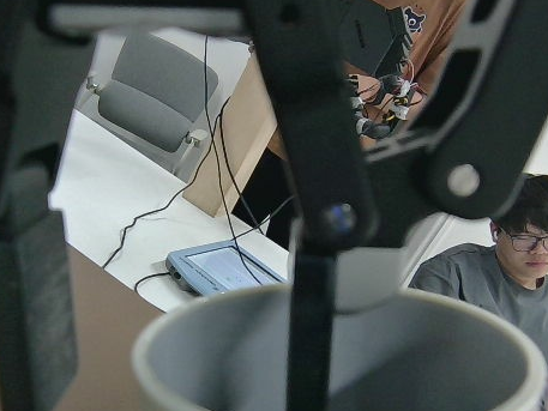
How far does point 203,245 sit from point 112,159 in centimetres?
32.8

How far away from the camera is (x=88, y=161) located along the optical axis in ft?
3.84

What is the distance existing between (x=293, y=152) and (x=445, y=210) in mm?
28

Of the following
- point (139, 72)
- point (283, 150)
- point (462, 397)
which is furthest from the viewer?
point (139, 72)

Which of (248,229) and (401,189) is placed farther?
(248,229)

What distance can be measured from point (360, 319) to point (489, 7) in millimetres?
90

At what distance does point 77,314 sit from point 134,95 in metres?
2.07

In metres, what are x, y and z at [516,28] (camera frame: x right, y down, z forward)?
(0.035, -0.026, 0.082)

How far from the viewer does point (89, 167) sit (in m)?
1.14

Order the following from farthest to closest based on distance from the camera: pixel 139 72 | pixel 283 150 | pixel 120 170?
1. pixel 139 72
2. pixel 120 170
3. pixel 283 150

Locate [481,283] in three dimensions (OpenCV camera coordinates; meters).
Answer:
(0.532, 0.200, 1.414)

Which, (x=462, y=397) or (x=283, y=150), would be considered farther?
(x=462, y=397)

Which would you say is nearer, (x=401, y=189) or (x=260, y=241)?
(x=401, y=189)

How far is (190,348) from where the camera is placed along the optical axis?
0.14 meters

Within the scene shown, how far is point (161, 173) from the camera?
133.2cm

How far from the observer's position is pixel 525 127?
85mm

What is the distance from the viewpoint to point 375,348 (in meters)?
0.15

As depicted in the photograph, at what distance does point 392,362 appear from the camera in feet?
0.49

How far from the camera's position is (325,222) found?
91 mm

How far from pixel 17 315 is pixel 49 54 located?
5.0cm

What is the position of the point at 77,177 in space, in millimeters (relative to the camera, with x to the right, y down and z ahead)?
(-375, -52, 1062)

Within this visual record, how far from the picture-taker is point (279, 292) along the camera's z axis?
0.489ft

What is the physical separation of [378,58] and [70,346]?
3.399ft
